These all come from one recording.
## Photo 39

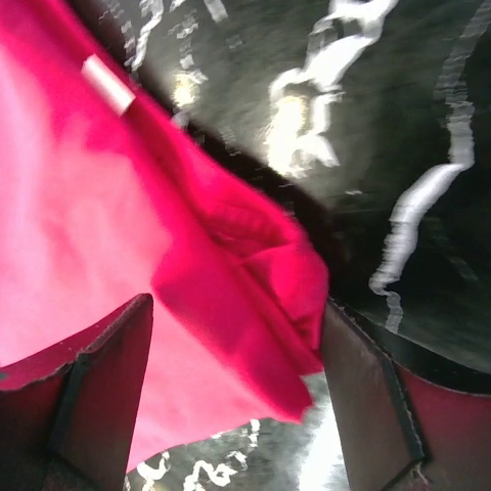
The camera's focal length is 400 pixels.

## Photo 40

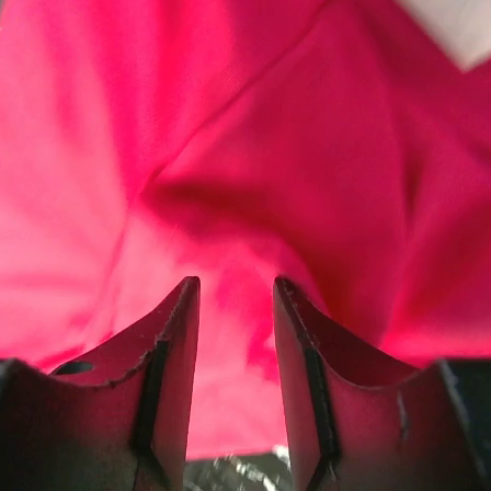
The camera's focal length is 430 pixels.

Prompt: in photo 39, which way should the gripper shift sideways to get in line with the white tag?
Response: Left

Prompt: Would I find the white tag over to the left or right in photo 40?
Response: Right

